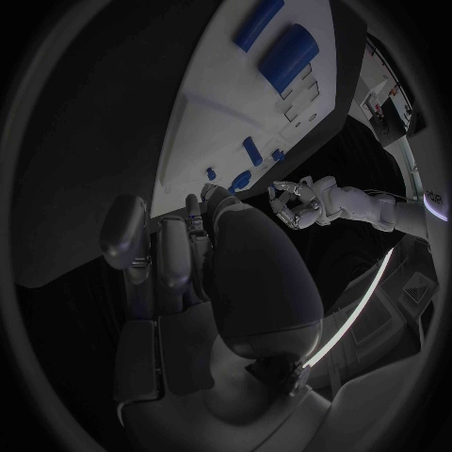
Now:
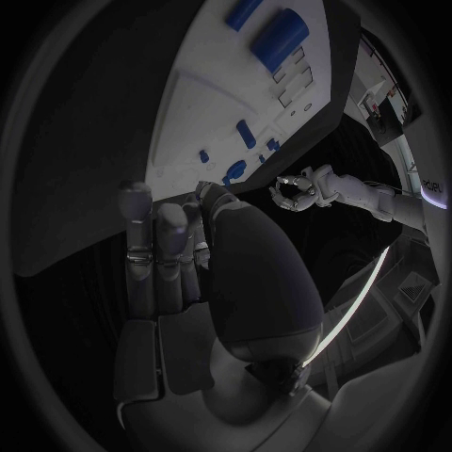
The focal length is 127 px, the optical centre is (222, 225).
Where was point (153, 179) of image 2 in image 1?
[160, 196]
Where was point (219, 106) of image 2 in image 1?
[227, 127]
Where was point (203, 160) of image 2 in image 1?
[211, 178]
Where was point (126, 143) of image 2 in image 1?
[134, 165]
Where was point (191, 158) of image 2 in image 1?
[198, 175]
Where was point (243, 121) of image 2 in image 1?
[249, 137]
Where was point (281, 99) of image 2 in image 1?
[287, 114]
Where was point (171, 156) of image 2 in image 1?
[179, 176]
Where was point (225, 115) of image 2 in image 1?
[232, 134]
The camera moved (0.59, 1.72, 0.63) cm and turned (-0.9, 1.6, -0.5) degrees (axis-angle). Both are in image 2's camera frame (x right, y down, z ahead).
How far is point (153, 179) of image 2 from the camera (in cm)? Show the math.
In image 1: (160, 196)
Lens distortion: too large to triangulate
Depth by eye ≈ 18.2 cm
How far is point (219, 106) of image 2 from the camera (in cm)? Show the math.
In image 1: (227, 127)
Lens distortion: too large to triangulate
Depth by eye ≈ 12.4 cm
